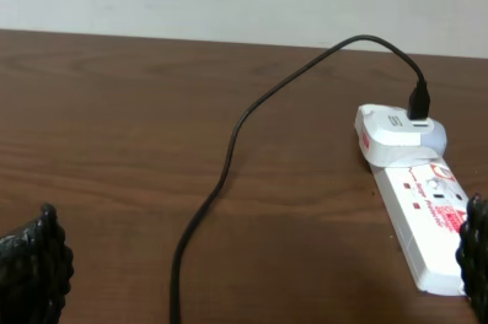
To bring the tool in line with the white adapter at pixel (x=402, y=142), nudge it right.
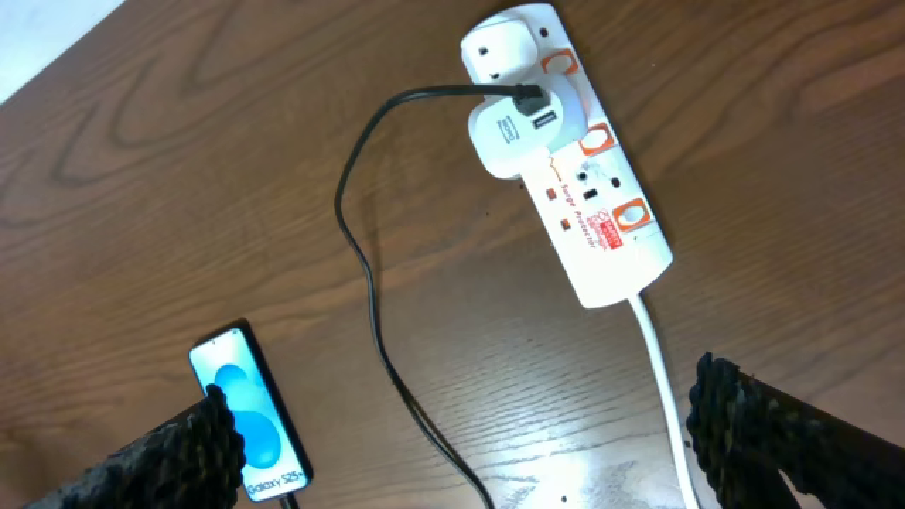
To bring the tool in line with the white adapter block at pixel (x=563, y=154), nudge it right.
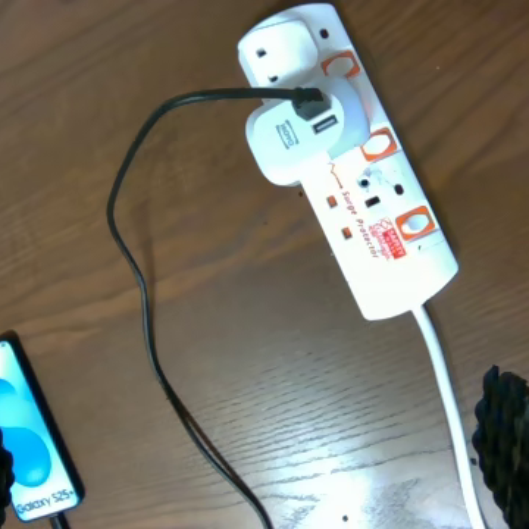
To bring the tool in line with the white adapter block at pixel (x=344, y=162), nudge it right.
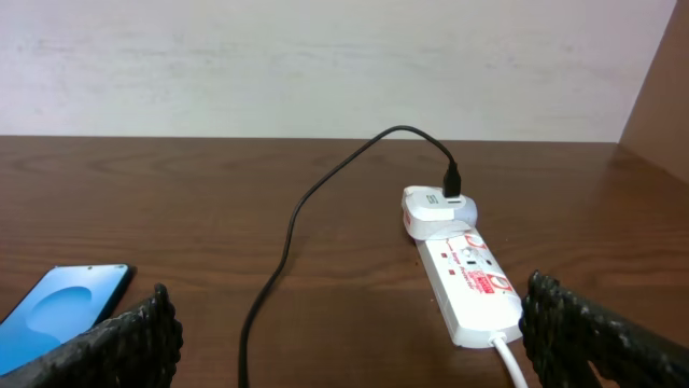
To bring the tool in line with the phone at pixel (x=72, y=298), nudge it left.
